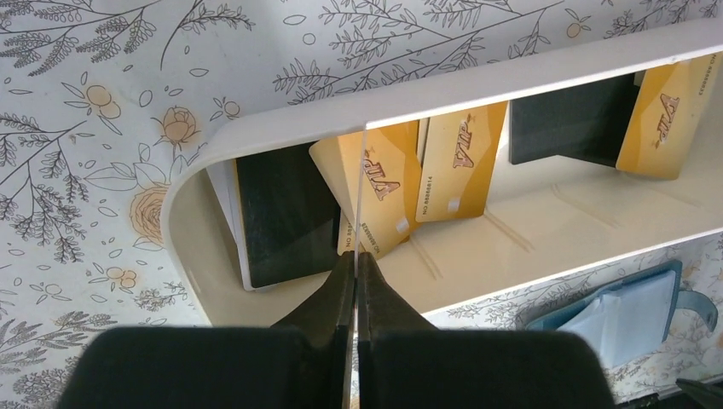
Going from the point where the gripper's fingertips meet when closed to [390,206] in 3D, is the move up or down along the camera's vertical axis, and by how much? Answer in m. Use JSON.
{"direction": "up", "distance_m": 0.020}

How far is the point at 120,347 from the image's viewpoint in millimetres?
32

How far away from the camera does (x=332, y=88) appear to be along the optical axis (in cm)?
20.2

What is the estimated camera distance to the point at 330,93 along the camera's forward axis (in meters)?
0.203

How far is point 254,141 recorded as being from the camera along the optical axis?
0.454 ft

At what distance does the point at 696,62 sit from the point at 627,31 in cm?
4.8

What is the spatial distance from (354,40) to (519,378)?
19.5 cm

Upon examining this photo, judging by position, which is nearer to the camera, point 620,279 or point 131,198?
point 131,198

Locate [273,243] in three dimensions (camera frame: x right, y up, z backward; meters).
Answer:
(-0.047, -0.018, -0.192)

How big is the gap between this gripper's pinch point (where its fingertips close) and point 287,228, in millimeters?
58

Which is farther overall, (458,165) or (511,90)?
(458,165)

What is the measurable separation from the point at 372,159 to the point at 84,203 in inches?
6.38

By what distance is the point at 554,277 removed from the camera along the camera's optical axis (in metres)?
0.185

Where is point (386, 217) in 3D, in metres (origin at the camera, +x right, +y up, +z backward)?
(0.014, -0.005, -0.214)

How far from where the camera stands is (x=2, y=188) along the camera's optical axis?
0.191 meters

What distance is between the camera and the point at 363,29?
0.633 feet

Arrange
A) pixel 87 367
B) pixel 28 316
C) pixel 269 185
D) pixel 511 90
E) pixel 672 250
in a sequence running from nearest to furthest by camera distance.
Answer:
pixel 87 367
pixel 511 90
pixel 269 185
pixel 28 316
pixel 672 250

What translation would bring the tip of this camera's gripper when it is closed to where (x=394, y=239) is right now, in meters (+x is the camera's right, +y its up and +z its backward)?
(0.021, 0.000, -0.075)

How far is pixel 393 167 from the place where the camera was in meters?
0.203

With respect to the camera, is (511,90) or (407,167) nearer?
(511,90)

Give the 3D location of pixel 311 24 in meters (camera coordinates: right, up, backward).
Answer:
(-0.027, 0.095, -0.187)

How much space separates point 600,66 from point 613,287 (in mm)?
235

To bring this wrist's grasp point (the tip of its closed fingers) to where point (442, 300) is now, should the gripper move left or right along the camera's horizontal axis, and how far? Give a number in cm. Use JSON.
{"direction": "right", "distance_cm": 4.2}

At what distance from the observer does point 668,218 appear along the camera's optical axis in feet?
0.686

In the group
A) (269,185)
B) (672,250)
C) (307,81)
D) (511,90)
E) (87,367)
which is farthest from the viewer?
(672,250)

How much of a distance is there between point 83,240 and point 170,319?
74mm

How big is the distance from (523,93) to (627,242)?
116 millimetres
